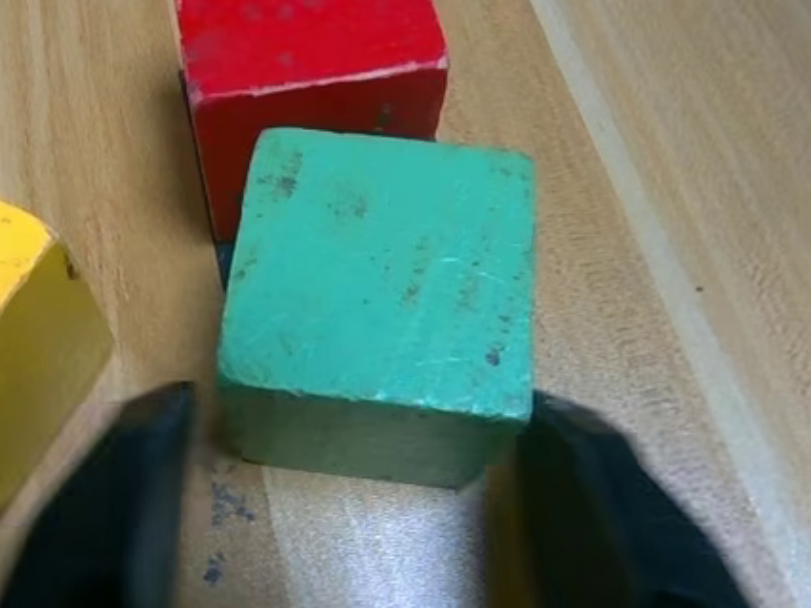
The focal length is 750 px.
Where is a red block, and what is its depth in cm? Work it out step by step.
Pixel: (309, 21)
Edge pixels: (185, 80), (443, 45)
Span in the image = √((443 − 185)² + (80 − 45)²) = 260 px
Physical span ≈ 3.9 cm
Depth = focal length × physical span / span in the image = 750 × 3.9 / 260 = 11.2 cm
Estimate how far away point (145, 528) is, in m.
0.09
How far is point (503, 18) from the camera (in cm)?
16.7
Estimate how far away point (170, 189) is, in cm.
15.0
